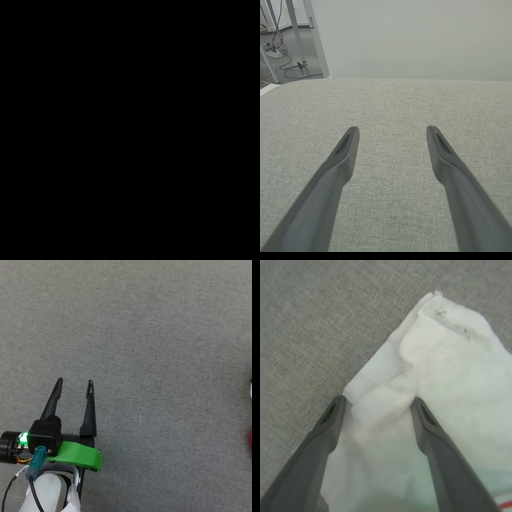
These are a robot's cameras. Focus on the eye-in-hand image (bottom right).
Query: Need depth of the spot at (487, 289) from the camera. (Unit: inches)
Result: 3.6 in
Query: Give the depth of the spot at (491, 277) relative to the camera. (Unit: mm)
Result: 90 mm
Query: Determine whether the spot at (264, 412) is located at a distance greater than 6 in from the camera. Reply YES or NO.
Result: NO
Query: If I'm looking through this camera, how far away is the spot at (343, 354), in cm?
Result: 9.4 cm
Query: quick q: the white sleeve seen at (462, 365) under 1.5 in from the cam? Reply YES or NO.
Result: NO
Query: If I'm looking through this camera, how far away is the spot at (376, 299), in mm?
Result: 90 mm
